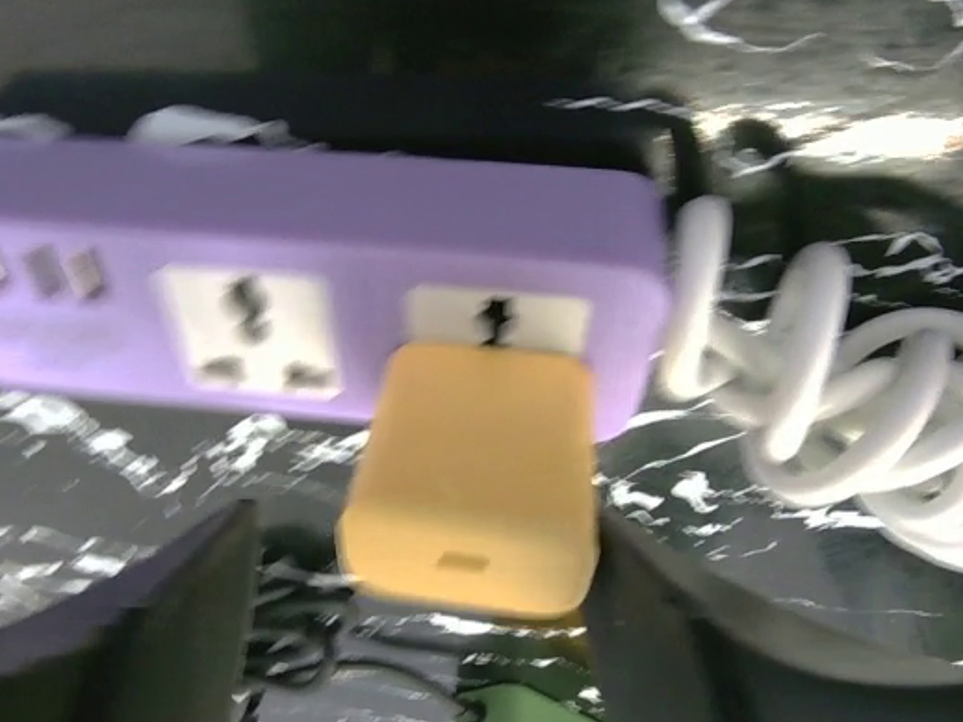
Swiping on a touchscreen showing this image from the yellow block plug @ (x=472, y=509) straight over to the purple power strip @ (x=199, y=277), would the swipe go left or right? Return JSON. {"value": "left"}
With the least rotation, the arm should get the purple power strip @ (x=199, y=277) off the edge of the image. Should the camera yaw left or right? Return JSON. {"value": "right"}
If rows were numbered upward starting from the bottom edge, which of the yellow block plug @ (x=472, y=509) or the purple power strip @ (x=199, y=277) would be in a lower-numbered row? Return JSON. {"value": "the yellow block plug"}
